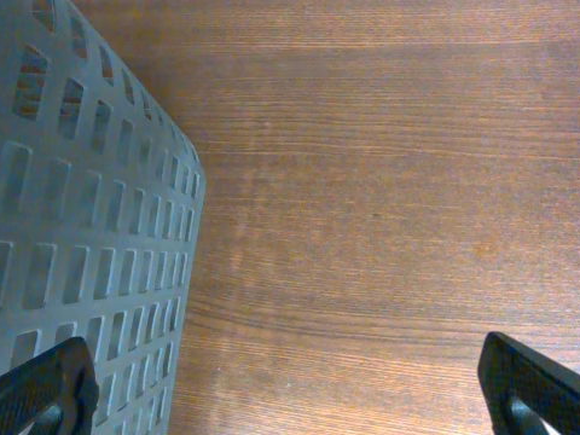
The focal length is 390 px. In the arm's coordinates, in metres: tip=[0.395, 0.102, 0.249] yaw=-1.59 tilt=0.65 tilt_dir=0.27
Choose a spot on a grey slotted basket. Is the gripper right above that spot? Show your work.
Grey slotted basket: at (54, 254)
Spot straight below the gripper: (350, 303)
Gap right in the picture: about -0.115 m
Gap up in the picture: about 0.029 m
Picture right, in the arm's axes = (cos(yaw), sin(yaw)) = (cos(-1.59), sin(-1.59)) = (-0.019, -1.000)
Picture up, in the arm's axes = (-sin(yaw), cos(yaw)) = (1.000, -0.019)
Move = gap right * picture right + gap up * picture up = -0.115 * (-0.019, -1.000) + 0.029 * (1.000, -0.019) = (0.031, 0.114) m
Target = tip + move = (0.395, 0.102) + (0.031, 0.114) = (0.426, 0.216) m
Distance to move = sqrt(0.031^2 + 0.114^2) = 0.118 m
Lined up (within 0.02 m)? 0.118 >= 0.02, so no
